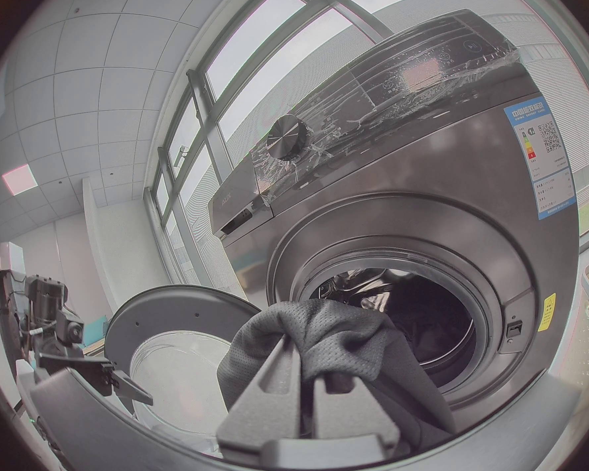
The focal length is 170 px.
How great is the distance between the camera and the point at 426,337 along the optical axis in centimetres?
28.5

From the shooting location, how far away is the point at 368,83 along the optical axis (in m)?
0.131

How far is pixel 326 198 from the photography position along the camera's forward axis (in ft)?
0.670

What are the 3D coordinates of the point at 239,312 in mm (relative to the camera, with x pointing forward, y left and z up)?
(303, 105, -144)

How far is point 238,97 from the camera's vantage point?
1.230m

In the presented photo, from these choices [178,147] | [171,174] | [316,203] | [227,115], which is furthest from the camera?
[171,174]

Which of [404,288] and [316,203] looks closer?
[316,203]

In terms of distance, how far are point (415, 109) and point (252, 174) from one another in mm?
233

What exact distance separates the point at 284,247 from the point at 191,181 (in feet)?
7.546

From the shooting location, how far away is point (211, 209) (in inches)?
15.07

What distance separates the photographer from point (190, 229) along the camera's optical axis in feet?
7.916

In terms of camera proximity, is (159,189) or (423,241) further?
(159,189)

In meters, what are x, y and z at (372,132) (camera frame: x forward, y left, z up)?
(0.146, -0.076, 0.102)

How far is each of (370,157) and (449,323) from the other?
1.229ft

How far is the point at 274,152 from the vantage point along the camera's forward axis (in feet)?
0.692

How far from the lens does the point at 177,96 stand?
5.318 feet

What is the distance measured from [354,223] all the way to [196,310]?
1.001ft

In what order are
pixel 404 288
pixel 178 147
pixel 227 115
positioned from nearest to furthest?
1. pixel 404 288
2. pixel 227 115
3. pixel 178 147

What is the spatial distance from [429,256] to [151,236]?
423.1 centimetres

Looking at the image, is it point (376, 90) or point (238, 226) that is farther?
point (238, 226)

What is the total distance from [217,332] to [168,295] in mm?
114

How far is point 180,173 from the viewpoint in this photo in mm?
2119

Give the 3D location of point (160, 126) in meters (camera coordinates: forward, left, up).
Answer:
(1.911, 2.012, 1.613)
